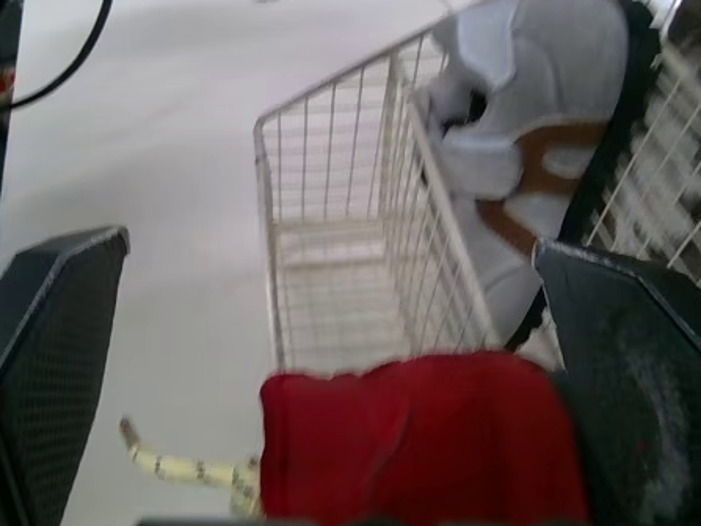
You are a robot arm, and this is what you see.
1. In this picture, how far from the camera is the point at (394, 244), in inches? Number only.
14.3
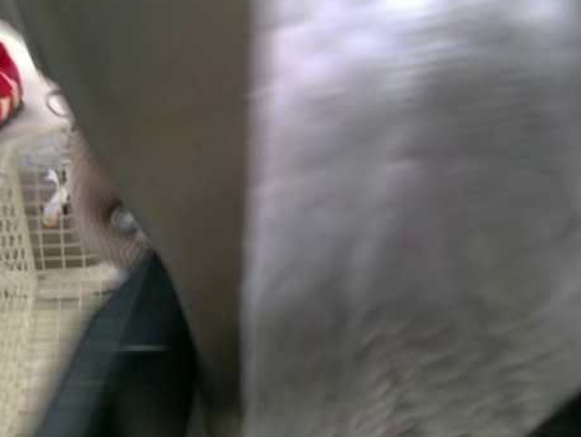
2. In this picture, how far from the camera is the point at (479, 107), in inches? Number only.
2.4
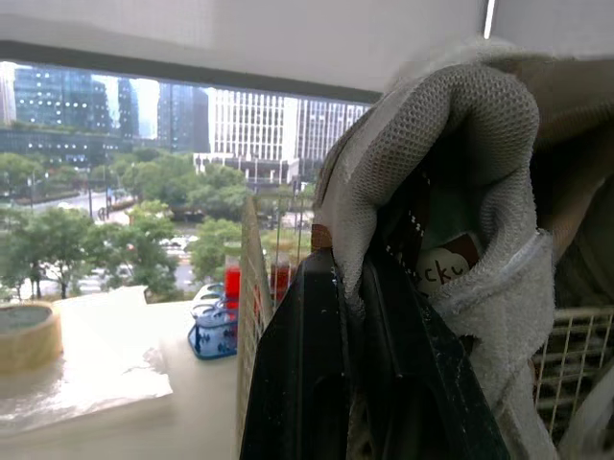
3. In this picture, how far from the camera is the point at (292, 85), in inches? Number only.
34.1
